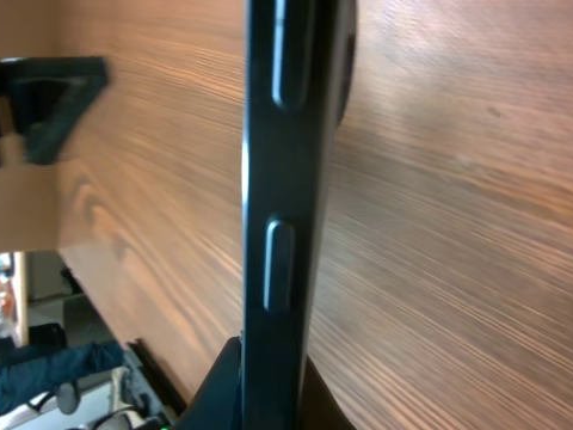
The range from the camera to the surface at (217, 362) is 7.6 cm.
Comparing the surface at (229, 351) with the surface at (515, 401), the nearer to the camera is the surface at (229, 351).
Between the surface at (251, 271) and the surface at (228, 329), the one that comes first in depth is the surface at (251, 271).
